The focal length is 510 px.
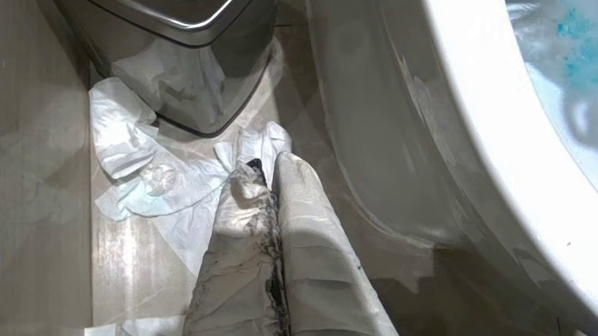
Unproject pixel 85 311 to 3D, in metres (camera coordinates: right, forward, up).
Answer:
(-0.260, 0.576, -0.176)

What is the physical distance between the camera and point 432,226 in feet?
2.180

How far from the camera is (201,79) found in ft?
1.619

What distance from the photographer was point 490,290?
0.693 meters

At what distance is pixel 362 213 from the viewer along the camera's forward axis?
2.282ft

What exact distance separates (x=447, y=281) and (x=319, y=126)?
0.266 meters

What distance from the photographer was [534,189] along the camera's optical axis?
0.270 metres

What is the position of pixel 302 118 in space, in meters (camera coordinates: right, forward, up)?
(0.002, 0.705, 0.068)

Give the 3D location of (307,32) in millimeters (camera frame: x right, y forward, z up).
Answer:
(9, 738, 191)

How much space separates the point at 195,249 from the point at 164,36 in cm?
31.3

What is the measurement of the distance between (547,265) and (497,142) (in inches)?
2.60

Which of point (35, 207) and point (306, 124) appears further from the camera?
point (306, 124)

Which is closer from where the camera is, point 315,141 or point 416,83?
point 416,83

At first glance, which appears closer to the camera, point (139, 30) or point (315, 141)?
point (139, 30)

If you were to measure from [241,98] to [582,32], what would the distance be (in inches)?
14.28

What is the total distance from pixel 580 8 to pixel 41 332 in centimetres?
58.0

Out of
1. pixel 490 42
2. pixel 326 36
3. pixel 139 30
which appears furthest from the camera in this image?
pixel 326 36

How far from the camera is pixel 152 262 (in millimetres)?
630

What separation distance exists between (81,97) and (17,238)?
0.852 ft

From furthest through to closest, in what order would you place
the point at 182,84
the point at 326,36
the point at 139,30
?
the point at 326,36 > the point at 182,84 > the point at 139,30

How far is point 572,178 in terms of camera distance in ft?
0.899

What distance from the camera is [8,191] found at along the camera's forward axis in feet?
1.314

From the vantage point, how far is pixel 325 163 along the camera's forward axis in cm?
69.4
